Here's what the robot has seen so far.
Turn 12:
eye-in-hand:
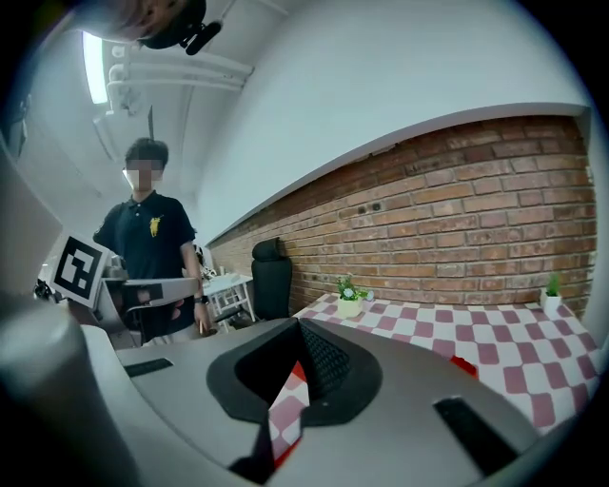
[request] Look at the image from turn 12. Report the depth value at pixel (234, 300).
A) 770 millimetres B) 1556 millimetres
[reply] B
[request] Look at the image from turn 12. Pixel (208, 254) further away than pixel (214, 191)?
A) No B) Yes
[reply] B
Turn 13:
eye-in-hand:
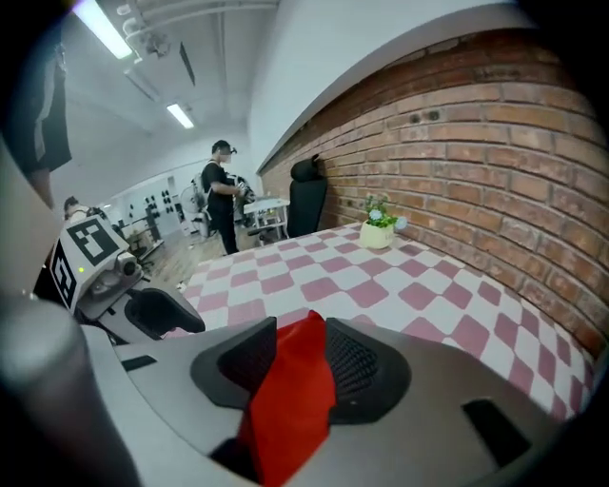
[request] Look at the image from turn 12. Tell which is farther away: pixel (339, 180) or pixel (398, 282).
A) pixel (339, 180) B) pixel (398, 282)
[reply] A
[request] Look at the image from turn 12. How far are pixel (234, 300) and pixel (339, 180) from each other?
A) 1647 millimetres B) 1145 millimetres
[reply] A
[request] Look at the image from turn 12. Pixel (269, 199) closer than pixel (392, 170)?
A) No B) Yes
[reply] A
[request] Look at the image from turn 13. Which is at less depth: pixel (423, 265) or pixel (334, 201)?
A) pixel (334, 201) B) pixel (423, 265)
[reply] B
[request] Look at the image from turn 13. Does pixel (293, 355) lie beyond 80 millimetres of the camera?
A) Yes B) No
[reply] A
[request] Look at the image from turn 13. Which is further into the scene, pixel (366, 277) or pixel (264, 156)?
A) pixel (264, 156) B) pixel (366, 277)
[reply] A
